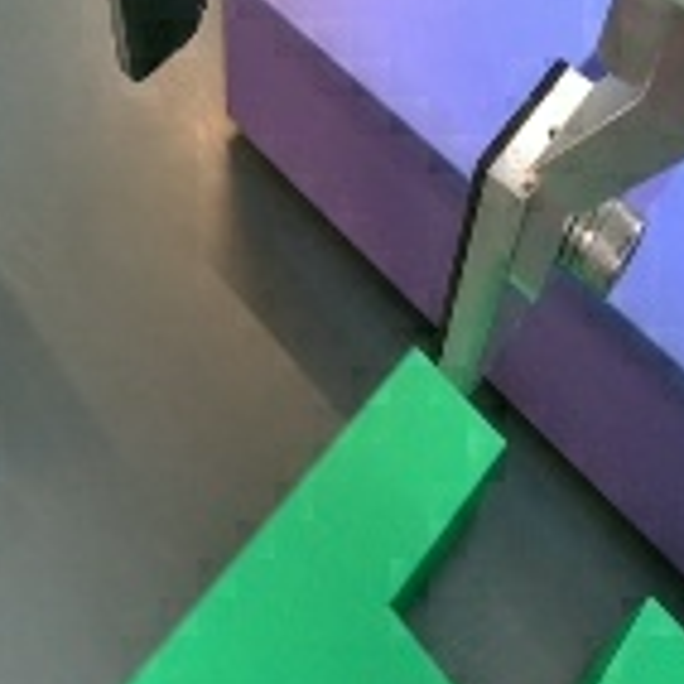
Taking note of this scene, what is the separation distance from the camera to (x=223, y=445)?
0.716ft

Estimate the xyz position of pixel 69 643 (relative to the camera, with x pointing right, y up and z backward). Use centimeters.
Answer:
(-7.1, -5.9, -19.0)

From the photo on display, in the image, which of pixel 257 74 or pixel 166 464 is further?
pixel 257 74

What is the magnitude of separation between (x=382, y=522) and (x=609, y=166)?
0.094 m

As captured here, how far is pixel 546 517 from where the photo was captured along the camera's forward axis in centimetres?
21.9

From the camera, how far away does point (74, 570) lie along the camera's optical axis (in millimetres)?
198

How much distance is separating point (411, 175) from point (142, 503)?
0.336 feet

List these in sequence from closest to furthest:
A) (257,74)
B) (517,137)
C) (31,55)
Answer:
(517,137) < (257,74) < (31,55)

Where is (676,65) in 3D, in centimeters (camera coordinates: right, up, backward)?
(3.8, 2.4, -9.0)

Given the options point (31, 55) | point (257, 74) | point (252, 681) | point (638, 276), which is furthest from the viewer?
point (31, 55)

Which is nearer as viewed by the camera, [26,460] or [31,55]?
[26,460]

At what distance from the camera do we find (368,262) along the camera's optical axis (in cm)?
25.2

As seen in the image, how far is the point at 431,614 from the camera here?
20.4cm

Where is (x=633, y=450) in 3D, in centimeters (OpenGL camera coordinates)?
(7.4, -2.1, -20.0)

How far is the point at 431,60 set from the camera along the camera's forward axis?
215mm

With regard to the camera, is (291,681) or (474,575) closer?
(291,681)

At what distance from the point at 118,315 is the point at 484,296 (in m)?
0.142

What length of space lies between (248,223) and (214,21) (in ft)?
0.268

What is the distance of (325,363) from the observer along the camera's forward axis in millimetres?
233

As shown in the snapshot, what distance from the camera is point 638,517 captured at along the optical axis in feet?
0.692

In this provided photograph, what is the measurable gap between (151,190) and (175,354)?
53mm

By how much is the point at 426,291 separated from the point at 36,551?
126mm

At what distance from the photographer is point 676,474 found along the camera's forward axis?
194 mm
